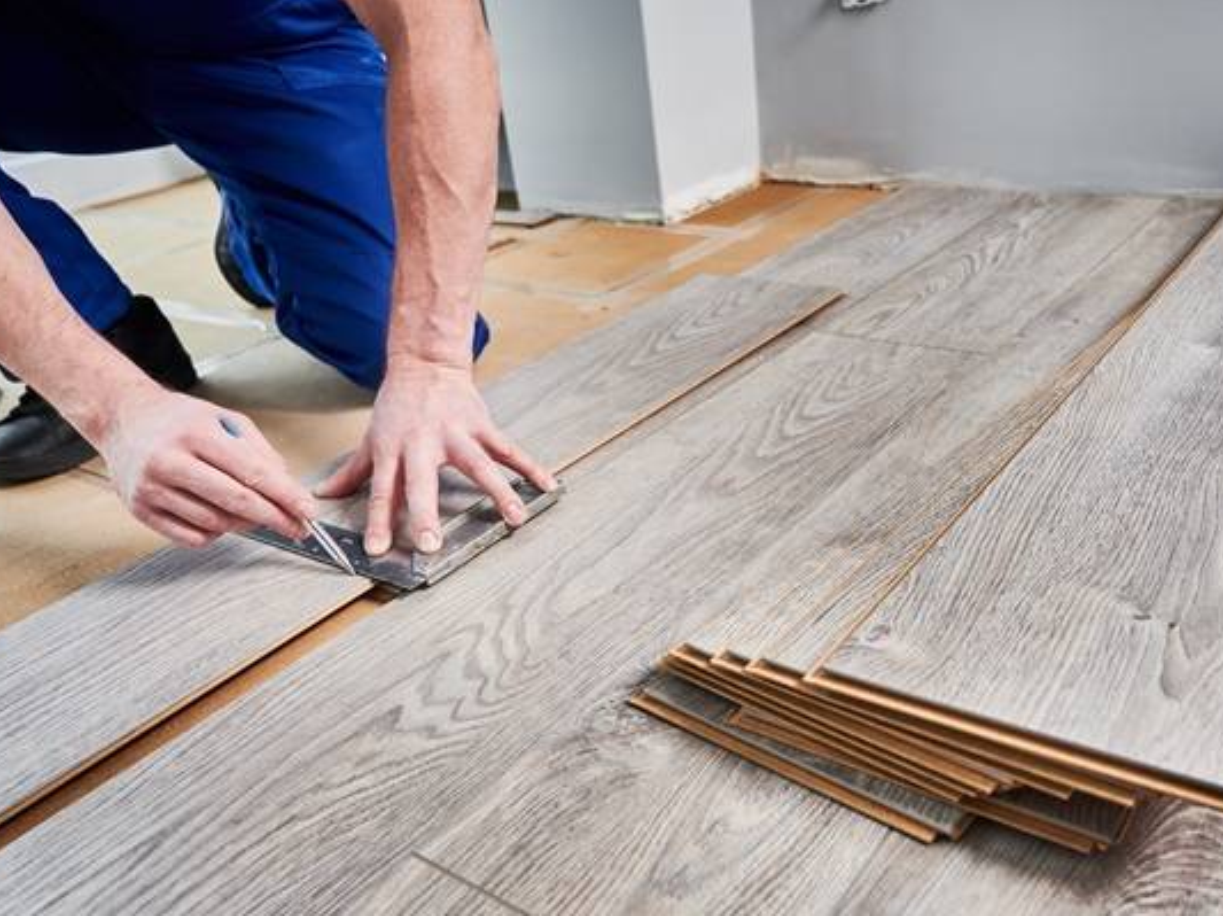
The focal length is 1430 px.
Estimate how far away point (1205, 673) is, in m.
0.919
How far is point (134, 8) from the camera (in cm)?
150.5
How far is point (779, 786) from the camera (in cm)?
96.8
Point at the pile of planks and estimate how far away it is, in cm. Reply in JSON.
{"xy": [1114, 538], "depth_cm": 106.8}
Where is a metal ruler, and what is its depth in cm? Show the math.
Pixel: (414, 563)
Opposite edges: (244, 536), (563, 490)
Size in pixels = sqrt((563 - 244)**2 + (536 - 490)**2) = 322 px
True size ~ 28.1 cm
Depth = focal length * true size / size in pixels = 1430 * 28.1 / 322 = 124.8 cm
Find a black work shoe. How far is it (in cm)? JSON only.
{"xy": [51, 432], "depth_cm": 158.0}
